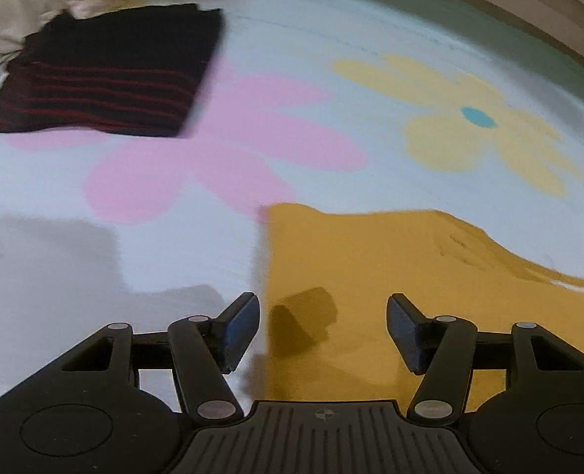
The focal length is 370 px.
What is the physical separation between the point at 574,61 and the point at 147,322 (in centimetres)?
113.8

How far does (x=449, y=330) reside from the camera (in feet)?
0.310

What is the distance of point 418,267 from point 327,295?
0.218 ft

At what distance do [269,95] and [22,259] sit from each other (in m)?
0.242

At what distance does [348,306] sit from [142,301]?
4.38 inches

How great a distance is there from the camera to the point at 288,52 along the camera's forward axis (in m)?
0.373

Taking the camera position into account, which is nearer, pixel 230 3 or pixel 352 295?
pixel 352 295

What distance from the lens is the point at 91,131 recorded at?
0.250 m

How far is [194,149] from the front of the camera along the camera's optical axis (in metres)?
0.256

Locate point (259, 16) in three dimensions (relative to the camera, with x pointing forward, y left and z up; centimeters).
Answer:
(42.0, 4.9, 28.7)

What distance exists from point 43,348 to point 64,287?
0.037m

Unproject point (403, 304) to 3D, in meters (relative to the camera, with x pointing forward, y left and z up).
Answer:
(0.128, -0.040, -0.025)

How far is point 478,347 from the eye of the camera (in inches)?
3.54

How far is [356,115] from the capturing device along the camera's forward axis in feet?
1.056

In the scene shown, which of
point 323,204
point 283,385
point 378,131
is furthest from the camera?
point 378,131

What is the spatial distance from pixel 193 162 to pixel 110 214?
0.071 meters

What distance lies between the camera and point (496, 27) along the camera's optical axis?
67.9cm

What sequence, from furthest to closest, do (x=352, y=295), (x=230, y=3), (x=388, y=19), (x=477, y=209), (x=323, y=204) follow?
1. (x=388, y=19)
2. (x=230, y=3)
3. (x=477, y=209)
4. (x=323, y=204)
5. (x=352, y=295)

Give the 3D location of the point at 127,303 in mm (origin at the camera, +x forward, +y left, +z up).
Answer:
(178, 87, -35)

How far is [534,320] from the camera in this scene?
0.213m

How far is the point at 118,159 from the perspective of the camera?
23.7 cm

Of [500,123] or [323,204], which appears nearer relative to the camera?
[323,204]

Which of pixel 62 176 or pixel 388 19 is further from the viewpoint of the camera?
pixel 388 19
